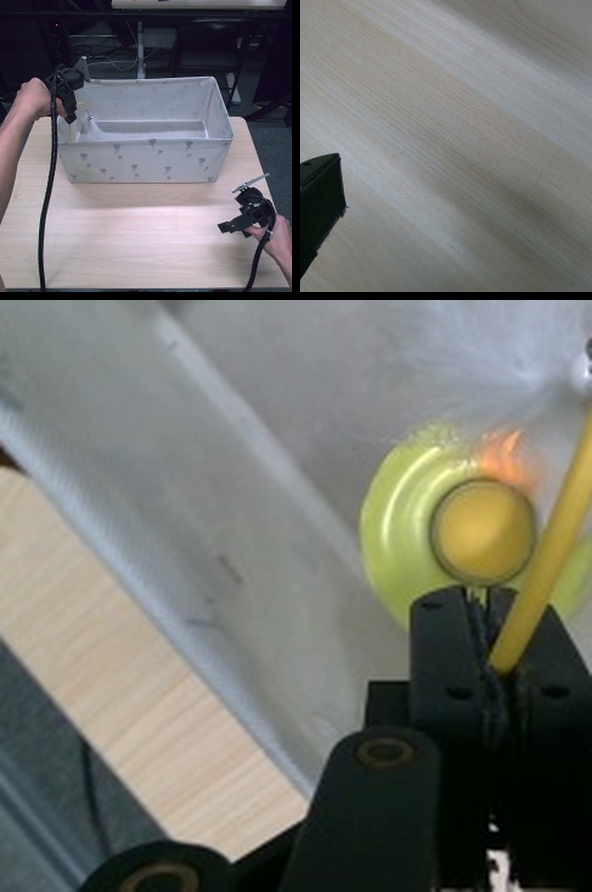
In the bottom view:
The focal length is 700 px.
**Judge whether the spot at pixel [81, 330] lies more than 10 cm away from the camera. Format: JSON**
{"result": true}

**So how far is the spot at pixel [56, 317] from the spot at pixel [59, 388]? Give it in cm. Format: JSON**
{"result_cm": 5.6}

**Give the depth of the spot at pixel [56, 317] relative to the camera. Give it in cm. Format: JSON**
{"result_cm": 24.4}

